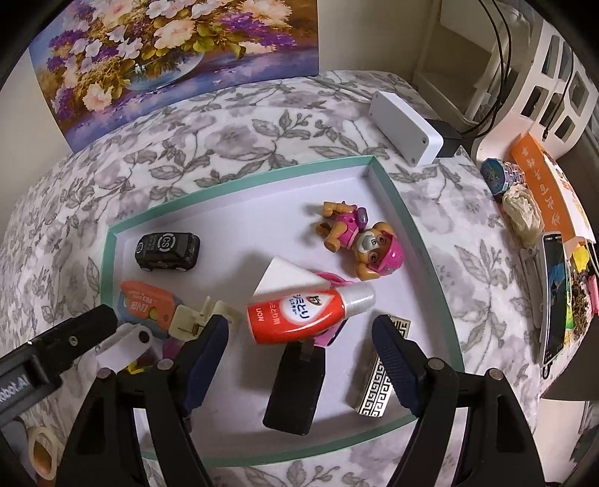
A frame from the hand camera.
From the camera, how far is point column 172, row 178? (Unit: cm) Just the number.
23.9

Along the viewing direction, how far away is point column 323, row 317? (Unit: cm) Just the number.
11.9

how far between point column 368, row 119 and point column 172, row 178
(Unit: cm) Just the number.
27.2

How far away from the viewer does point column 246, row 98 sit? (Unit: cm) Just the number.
29.7

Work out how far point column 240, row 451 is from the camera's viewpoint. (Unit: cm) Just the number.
13.5

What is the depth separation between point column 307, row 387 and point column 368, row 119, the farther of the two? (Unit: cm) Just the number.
15.2

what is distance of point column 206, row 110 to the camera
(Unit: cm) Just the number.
29.2

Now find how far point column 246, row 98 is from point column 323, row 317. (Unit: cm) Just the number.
35.0

